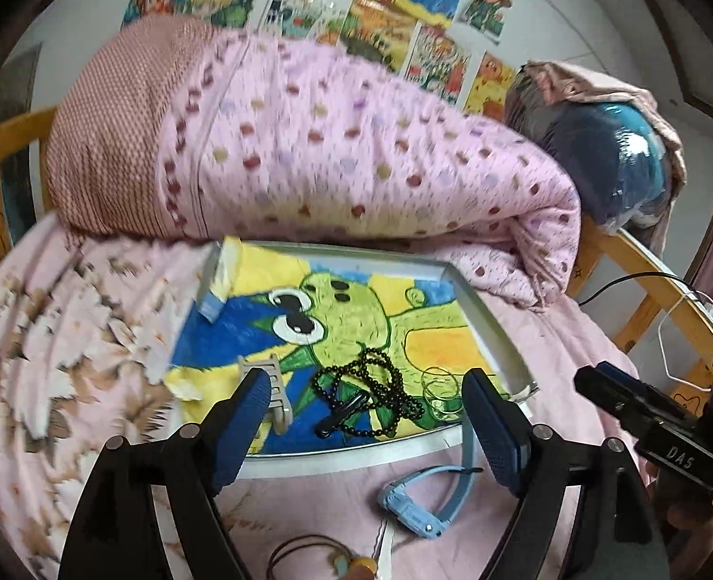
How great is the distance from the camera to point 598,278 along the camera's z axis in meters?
0.46

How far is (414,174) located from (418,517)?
1.109 ft

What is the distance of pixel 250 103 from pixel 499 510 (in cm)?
50.3

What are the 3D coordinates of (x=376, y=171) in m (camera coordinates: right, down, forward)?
(0.023, -0.137, 0.312)

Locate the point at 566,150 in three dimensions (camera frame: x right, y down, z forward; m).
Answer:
(0.438, -0.297, 0.432)

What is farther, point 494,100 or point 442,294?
point 494,100

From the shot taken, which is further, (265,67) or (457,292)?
(457,292)

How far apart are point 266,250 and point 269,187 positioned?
0.08m

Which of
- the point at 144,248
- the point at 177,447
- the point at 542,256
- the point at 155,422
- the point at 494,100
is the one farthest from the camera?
the point at 494,100

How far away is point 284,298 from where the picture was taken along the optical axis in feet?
1.07

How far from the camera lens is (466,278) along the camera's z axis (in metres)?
0.44

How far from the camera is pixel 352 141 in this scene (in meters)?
0.30

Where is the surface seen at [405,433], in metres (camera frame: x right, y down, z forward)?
(0.043, 0.126, 0.228)

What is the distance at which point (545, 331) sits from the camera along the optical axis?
40.3 centimetres

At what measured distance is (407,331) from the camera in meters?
0.34

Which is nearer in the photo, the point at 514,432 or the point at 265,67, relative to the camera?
the point at 514,432

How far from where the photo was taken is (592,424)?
0.847 ft

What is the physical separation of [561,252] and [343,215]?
0.39 metres

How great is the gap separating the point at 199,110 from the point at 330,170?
0.18m

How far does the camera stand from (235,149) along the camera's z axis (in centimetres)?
27.6

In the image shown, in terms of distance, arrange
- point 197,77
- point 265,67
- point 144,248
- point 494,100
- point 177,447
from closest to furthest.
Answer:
point 177,447 < point 197,77 < point 265,67 < point 144,248 < point 494,100

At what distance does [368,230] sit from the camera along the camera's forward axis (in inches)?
14.41

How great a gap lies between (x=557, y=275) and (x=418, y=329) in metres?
0.30
